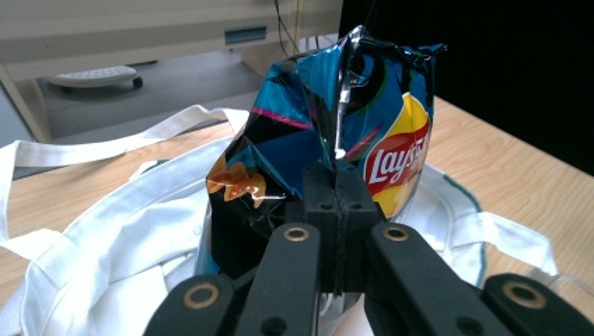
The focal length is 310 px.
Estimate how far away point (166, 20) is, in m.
1.188
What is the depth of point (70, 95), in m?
1.560
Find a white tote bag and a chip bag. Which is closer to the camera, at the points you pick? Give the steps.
White tote bag: pixel (108, 266), depth: about 21.6 cm
Chip bag: pixel (363, 118), depth: about 11.7 cm
Depths: 11.7 < 21.6
Closer to the camera: chip bag
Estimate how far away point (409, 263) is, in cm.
6.2
